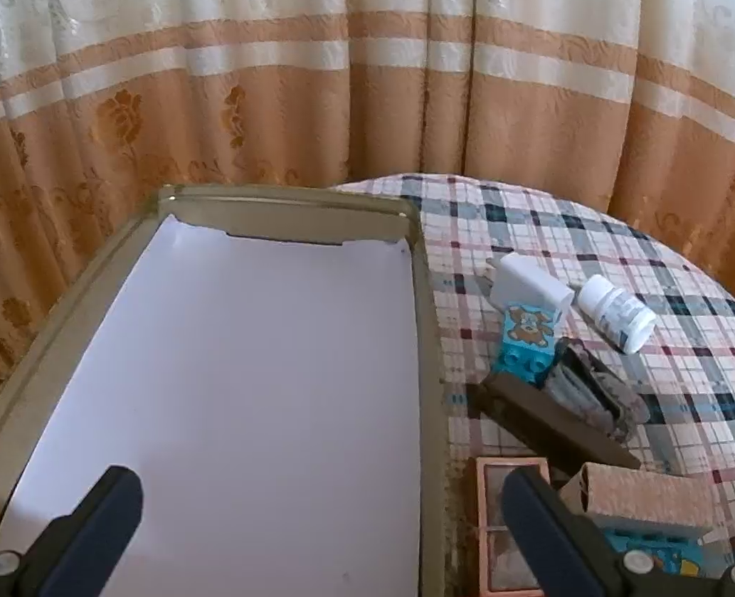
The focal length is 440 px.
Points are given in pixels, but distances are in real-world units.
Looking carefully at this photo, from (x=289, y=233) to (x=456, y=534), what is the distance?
240mm

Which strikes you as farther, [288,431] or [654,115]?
[654,115]

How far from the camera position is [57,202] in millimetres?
552

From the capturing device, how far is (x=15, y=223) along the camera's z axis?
61.6 cm

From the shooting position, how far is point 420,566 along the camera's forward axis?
0.505 ft

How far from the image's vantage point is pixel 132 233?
0.267 metres

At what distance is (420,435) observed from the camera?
0.668 ft

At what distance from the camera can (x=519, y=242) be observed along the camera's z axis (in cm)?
36.6

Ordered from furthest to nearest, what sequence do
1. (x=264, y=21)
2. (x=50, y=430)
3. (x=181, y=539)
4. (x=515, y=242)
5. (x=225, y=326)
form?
1. (x=264, y=21)
2. (x=515, y=242)
3. (x=225, y=326)
4. (x=50, y=430)
5. (x=181, y=539)

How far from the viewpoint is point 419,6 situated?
0.382 meters

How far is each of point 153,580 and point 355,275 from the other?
0.224 meters

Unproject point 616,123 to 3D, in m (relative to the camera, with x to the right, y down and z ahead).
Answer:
(0.274, -0.196, 0.392)

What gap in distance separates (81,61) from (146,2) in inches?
4.69

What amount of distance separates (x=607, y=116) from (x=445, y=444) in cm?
41.8

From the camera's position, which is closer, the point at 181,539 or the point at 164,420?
the point at 181,539

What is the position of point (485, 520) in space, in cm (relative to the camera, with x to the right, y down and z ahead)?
(5.3, 9.3, 16.5)

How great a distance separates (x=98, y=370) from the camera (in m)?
0.208
